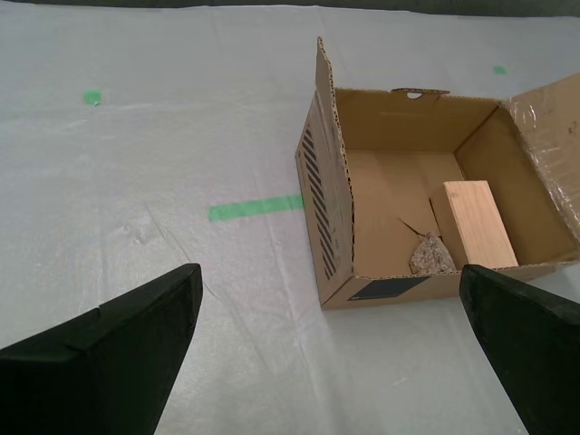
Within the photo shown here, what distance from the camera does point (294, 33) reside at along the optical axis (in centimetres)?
56.0

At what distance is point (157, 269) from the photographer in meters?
0.351

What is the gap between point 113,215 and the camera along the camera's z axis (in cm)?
36.7

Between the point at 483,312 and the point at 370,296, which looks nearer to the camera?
the point at 483,312

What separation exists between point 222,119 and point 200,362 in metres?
0.291

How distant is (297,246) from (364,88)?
0.913 feet

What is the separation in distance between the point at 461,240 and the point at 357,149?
0.555 ft

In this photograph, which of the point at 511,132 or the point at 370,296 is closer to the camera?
the point at 370,296

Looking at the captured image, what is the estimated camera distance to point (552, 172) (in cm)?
35.7

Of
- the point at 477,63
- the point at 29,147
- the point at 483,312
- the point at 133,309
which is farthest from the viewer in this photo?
the point at 477,63

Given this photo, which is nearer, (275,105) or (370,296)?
(370,296)

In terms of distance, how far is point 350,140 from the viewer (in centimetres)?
44.0

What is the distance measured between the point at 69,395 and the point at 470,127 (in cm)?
48.8

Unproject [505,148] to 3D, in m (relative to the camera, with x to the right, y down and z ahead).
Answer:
(0.240, -0.084, 0.407)

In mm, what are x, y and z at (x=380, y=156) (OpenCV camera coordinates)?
(109, -85, 467)

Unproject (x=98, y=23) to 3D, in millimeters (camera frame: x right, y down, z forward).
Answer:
(-275, -273, 487)

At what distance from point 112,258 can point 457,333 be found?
1.196 ft

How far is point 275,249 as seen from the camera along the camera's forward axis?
38.6 cm

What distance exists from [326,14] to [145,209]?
45.6 centimetres

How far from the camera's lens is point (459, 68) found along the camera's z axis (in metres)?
0.605

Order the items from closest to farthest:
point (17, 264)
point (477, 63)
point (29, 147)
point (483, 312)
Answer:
point (483, 312), point (17, 264), point (29, 147), point (477, 63)

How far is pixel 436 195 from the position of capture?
0.432m

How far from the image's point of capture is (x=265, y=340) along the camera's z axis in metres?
0.341
